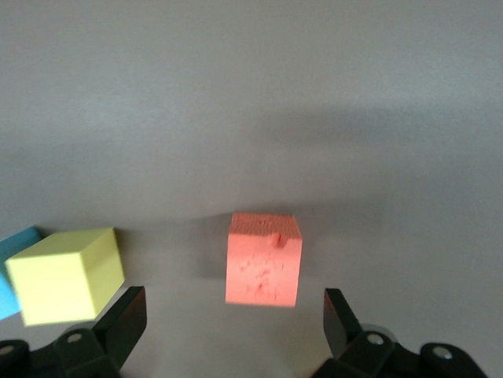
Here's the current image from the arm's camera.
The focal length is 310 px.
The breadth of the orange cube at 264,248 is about 6.0 centimetres.
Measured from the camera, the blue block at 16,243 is 27.7 centimetres away.
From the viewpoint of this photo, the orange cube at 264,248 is 24.9 centimetres away.
